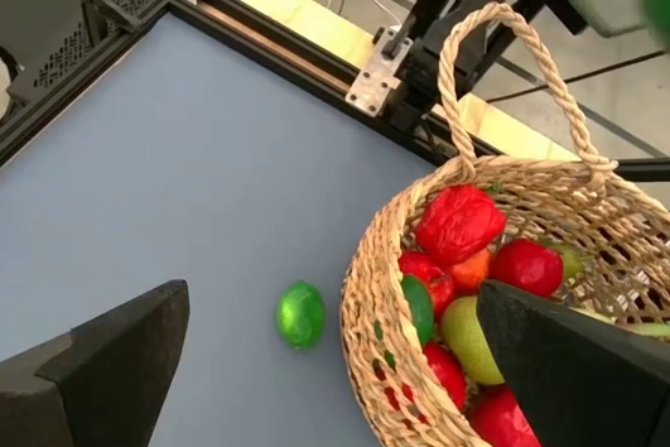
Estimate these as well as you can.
Determine if the end effector, advanced 200 millimetres along its pointing direction, would still be short of the green lime located at [300, 307]. (yes/no)
yes
Give me the in-plane correction for aiming the gripper at the green lime located at [300, 307]. Give it in mm. Positive means left and up.
+5, -155
